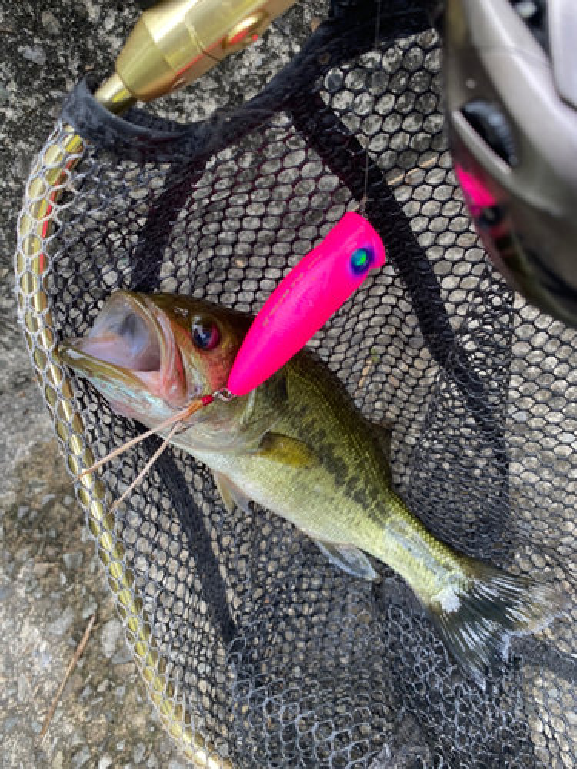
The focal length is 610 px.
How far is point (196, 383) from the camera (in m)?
0.184
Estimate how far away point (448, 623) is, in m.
0.245
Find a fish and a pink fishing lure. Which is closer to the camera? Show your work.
Fish: at (299, 462), depth ≈ 21.8 cm
Pink fishing lure: at (306, 300), depth ≈ 16.4 cm
Compare the depths: 16.4 < 21.8
Closer to the camera: pink fishing lure
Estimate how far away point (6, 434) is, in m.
0.294
